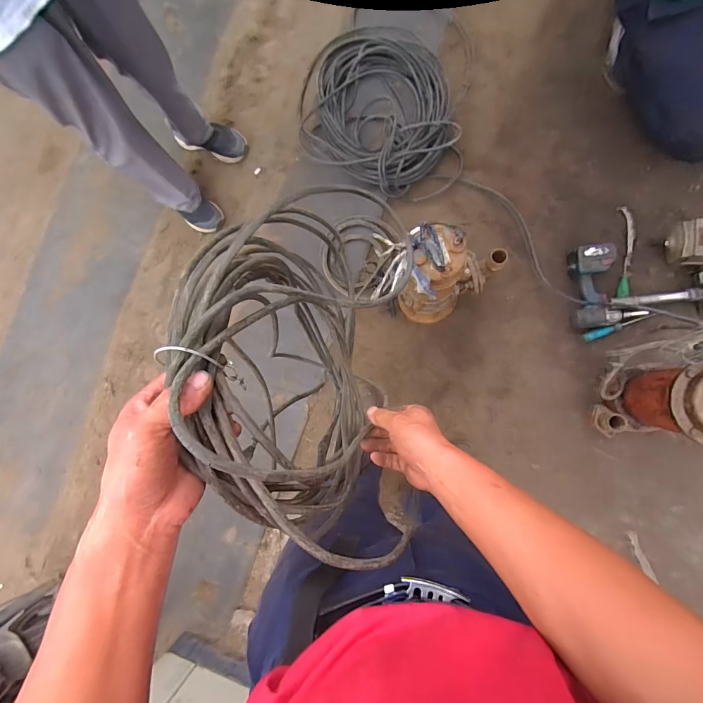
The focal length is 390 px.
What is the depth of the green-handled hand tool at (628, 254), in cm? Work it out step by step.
Edges: (627, 207), (625, 298)
Real size parallel to the image plane ~ 27.3 cm
Size in the image = sqrt((627 - 625)**2 + (298 - 207)**2) = 91 px
Distance = focal length * real size / size in the image = 390 * 27.3 / 91 = 117.0 cm
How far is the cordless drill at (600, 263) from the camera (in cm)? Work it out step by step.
Edges: (603, 243), (616, 328)
Real size parallel to the image plane ~ 25.2 cm
Size in the image = sqrt((616 - 603)**2 + (328 - 243)**2) = 86 px
Distance = focal length * real size / size in the image = 390 * 25.2 / 86 = 114.3 cm
